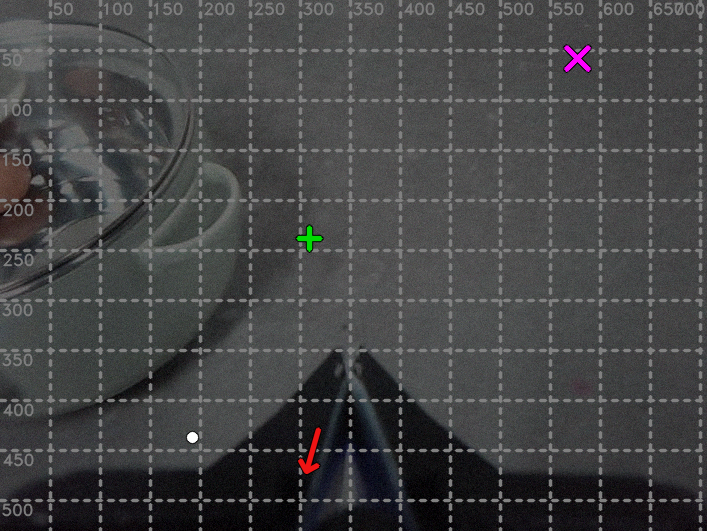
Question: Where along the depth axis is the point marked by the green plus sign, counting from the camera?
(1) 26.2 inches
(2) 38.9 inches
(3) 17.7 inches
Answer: 3

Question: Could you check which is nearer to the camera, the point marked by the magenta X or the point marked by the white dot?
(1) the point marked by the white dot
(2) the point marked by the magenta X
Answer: 1

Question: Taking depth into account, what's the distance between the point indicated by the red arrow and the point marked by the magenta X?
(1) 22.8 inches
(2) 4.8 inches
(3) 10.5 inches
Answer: 1

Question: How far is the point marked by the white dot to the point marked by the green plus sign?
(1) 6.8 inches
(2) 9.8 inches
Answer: 1

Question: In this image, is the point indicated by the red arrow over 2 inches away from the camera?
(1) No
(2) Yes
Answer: 2

